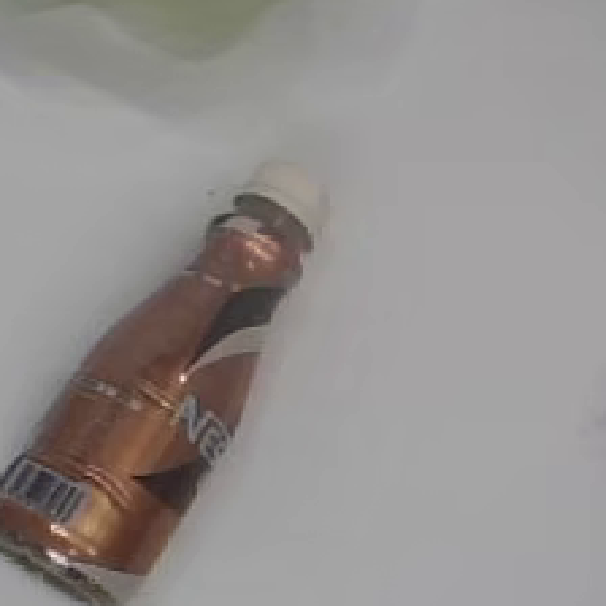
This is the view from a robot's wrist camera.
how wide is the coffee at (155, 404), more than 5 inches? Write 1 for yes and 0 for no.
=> 0
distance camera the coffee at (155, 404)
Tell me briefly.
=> 16.6 inches or so.
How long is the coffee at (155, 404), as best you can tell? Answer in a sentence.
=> It comes to about 6.4 inches.
